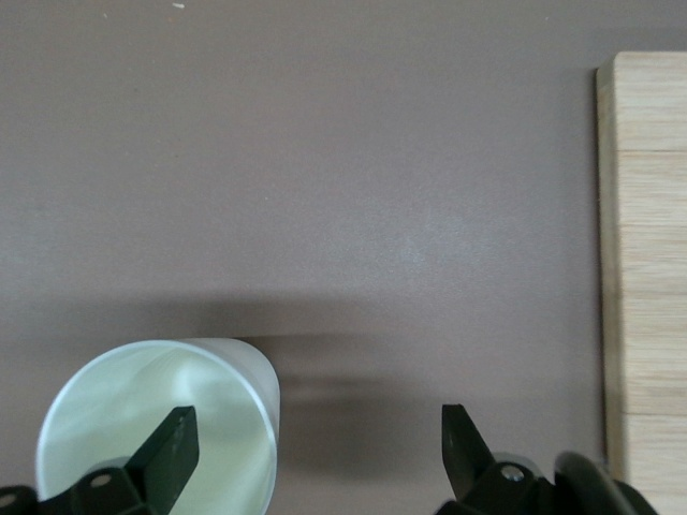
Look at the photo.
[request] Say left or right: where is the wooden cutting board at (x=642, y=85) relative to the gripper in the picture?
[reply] right
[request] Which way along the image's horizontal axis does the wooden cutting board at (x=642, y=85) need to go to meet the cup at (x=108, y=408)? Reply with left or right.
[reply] left
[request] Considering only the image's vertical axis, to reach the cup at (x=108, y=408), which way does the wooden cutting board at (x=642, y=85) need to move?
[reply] down
